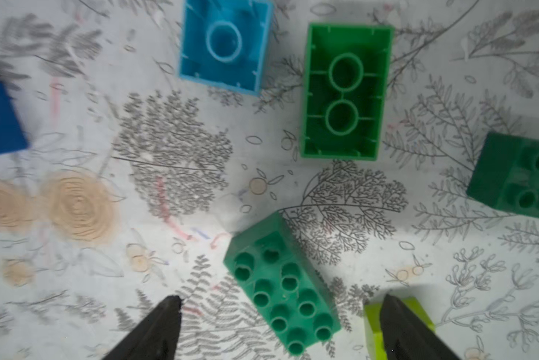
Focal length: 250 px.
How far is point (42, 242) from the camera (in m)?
0.14
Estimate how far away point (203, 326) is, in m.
0.15
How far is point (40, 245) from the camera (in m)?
0.14
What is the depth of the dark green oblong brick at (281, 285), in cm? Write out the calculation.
Actual span ~ 6.6 cm
Endpoints: (246, 229), (317, 342)
Span in pixels = sqrt((317 - 246)**2 + (342 - 229)**2) = 133 px
Depth = focal length * actual span / span in pixels = 250 * 6.6 / 133 = 12.4 cm
